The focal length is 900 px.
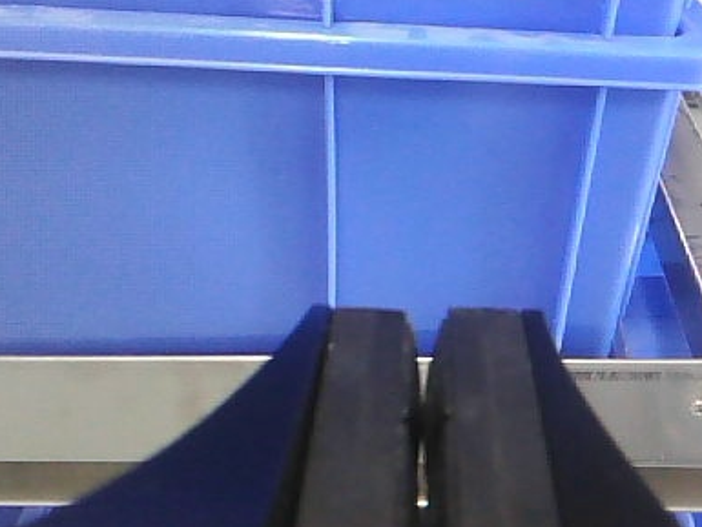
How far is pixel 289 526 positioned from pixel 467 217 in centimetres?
29.4

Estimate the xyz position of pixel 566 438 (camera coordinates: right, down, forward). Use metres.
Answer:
(0.022, 0.018, 0.092)

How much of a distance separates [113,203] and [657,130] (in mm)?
216

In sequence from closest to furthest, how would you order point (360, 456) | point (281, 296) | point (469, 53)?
1. point (360, 456)
2. point (469, 53)
3. point (281, 296)

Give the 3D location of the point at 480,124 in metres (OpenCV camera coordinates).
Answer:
(0.049, -0.053, 0.337)

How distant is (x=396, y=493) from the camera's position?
8.8cm

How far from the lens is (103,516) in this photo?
74mm

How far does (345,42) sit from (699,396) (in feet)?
0.721

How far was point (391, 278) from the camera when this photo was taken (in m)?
0.381

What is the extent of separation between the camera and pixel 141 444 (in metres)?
0.424

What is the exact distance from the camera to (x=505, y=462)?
8.8 centimetres

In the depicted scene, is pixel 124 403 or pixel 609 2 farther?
pixel 124 403

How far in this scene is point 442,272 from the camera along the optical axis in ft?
1.250

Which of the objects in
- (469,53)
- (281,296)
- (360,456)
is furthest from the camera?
(281,296)

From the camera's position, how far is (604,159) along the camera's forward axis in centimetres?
35.0

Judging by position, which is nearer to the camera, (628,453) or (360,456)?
(360,456)

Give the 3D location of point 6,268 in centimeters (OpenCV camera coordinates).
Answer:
(-14.3, 0.1, 39.0)

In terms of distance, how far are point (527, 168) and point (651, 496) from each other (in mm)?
280

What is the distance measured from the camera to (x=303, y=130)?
34.1 centimetres

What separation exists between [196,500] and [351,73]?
0.824 ft

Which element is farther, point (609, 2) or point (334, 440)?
point (609, 2)

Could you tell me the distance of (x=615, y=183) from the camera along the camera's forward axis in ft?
1.175
